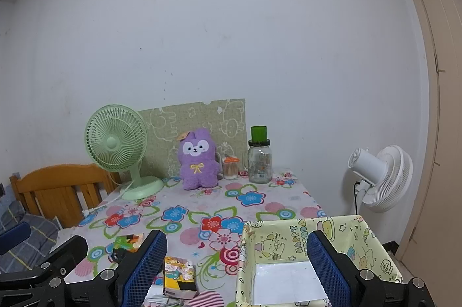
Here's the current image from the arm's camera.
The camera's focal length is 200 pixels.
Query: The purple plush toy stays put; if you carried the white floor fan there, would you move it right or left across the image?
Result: Left
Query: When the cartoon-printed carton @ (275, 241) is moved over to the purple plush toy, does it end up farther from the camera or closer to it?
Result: Farther
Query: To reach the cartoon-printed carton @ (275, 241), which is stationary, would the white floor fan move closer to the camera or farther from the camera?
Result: Closer
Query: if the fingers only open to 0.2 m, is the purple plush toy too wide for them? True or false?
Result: False
